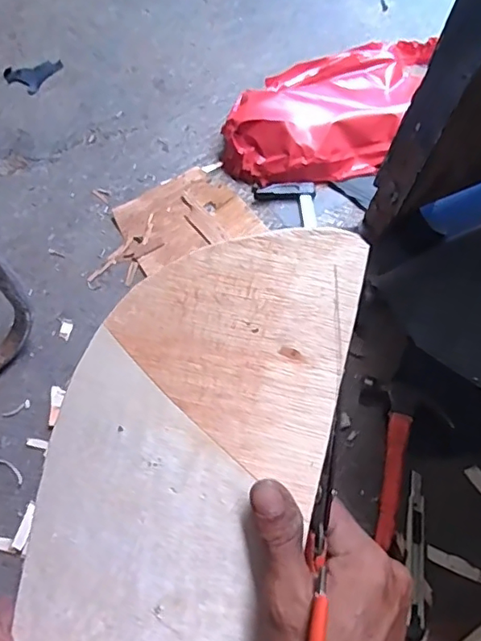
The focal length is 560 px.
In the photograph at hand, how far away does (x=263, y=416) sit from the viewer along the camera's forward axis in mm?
307

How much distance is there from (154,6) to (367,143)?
15.71 inches

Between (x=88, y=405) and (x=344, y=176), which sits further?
(x=344, y=176)

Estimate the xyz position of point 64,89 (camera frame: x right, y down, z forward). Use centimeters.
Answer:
(-24.8, -32.5, 77.0)

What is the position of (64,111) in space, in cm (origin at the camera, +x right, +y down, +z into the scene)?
(-24.3, -28.7, 75.3)

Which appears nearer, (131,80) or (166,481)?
(166,481)

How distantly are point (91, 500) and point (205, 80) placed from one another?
0.643 m

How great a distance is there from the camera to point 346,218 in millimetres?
714

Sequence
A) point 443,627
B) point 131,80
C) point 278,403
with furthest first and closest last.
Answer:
point 131,80 → point 443,627 → point 278,403

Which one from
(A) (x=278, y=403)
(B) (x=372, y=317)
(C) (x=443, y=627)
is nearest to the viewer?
(A) (x=278, y=403)

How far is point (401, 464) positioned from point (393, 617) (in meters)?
0.307

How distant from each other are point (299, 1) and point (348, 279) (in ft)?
2.341

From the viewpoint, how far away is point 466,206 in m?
0.705

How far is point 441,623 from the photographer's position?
1.779 ft

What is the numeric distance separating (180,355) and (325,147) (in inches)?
18.82

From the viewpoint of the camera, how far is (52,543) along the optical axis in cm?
31.8

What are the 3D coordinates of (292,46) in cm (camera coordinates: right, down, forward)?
(7.6, -39.8, 81.0)

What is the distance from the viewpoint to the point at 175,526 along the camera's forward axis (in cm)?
31.3

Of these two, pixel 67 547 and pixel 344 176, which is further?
pixel 344 176

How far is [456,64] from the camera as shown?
1.552ft

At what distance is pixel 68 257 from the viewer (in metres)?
0.674

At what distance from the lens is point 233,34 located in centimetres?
81.2

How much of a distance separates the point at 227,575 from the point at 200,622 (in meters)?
0.033
